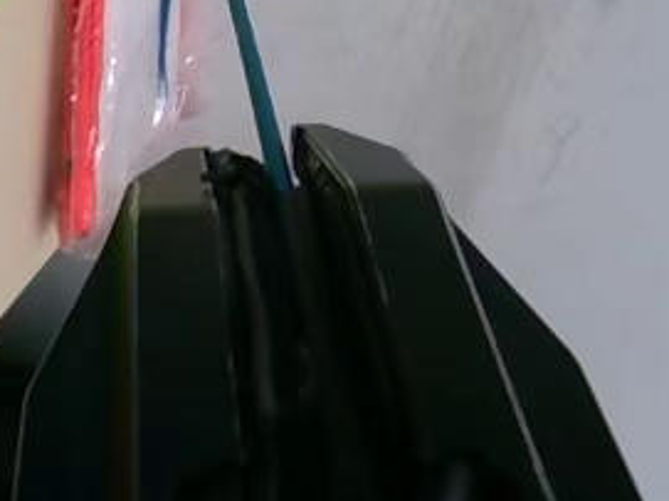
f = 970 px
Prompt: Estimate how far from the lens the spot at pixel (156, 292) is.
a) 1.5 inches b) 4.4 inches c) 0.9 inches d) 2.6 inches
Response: d

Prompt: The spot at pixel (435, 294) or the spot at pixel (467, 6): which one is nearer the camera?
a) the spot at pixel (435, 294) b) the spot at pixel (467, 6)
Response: a

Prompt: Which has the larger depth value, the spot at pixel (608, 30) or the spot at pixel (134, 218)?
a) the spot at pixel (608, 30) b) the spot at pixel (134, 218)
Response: a

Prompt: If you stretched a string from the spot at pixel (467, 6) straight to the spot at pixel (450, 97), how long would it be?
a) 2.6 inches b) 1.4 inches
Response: a

